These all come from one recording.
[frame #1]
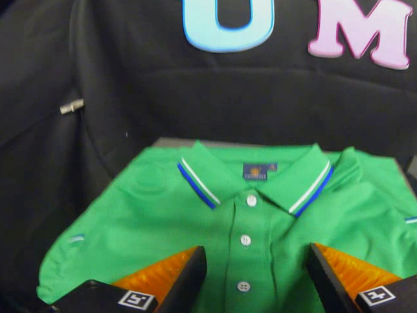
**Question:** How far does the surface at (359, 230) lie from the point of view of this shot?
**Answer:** 0.135 m

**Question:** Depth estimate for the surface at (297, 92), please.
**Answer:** 0.637 m

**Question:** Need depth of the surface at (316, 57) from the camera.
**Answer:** 0.544 m

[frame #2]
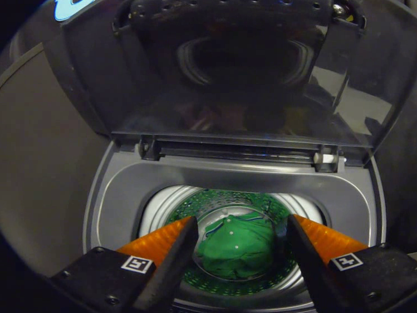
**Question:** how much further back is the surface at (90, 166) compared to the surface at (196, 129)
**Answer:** 0.040 m

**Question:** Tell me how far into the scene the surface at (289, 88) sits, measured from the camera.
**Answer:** 0.145 m

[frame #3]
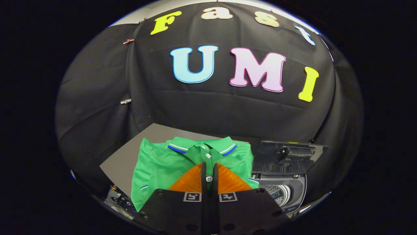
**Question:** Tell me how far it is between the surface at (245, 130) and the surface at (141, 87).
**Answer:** 1.021 m

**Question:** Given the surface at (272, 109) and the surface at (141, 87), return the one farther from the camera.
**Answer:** the surface at (141, 87)

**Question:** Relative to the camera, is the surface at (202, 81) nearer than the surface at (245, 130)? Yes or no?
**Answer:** yes

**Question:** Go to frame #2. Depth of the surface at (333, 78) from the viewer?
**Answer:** 0.121 m

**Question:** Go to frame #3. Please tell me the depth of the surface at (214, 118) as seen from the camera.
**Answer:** 0.830 m

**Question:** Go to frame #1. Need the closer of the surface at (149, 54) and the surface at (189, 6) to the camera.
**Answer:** the surface at (189, 6)

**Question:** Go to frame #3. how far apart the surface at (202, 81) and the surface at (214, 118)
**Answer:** 0.332 m

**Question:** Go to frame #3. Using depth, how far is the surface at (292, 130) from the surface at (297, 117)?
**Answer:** 0.137 m

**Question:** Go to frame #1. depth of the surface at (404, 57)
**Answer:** 0.406 m

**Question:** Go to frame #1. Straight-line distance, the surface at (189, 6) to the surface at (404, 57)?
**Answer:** 0.760 m

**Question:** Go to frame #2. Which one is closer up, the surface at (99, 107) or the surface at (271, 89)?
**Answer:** the surface at (271, 89)

